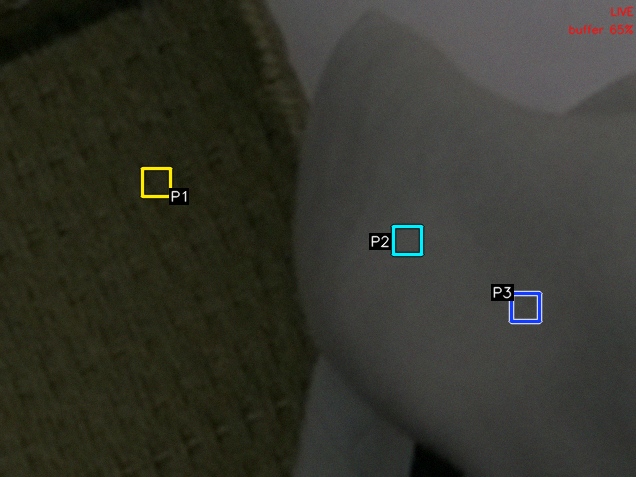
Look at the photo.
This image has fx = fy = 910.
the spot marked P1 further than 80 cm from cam no
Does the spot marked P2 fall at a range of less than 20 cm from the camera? yes
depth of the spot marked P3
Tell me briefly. It's roughly 9 cm from the lens.
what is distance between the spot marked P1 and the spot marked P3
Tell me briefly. I get 31 cm.
